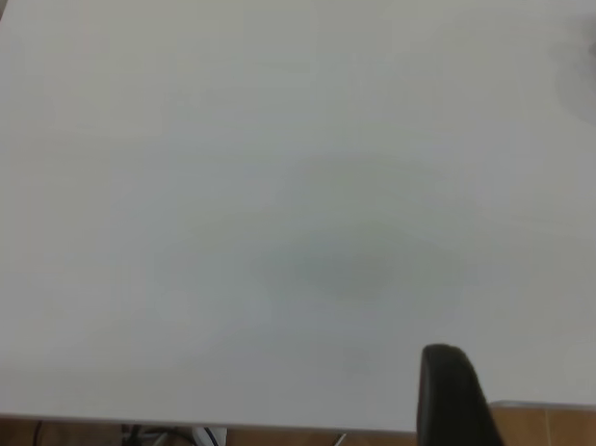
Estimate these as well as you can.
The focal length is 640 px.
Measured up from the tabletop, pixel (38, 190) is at 0.0 in.
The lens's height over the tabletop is 18.3 in.
